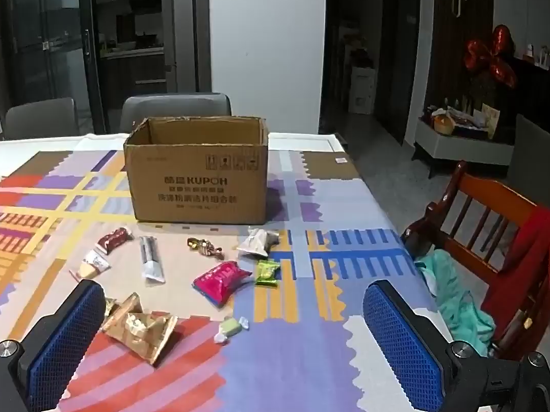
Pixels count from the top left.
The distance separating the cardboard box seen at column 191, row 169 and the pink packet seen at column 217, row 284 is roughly 187 mm.
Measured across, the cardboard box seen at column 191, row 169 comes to 230 mm.
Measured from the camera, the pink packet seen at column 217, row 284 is 402 mm away.
